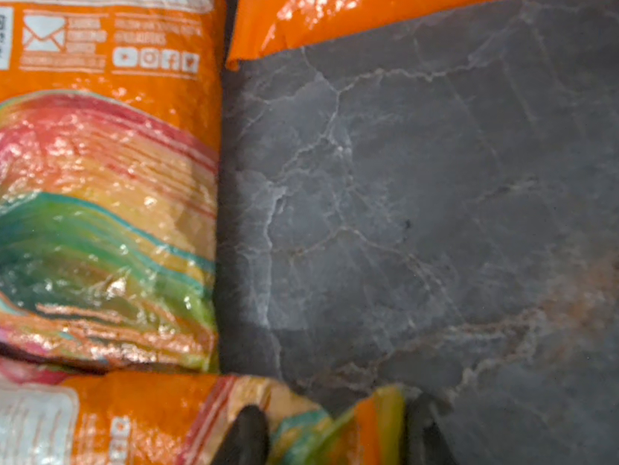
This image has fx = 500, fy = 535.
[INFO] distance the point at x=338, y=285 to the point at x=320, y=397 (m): 0.022
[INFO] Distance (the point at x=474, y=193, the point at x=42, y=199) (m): 0.086
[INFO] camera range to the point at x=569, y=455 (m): 0.097
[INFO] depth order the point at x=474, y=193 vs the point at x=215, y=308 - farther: point at x=215, y=308
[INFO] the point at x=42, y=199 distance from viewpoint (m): 0.103
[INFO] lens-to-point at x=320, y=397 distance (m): 0.112
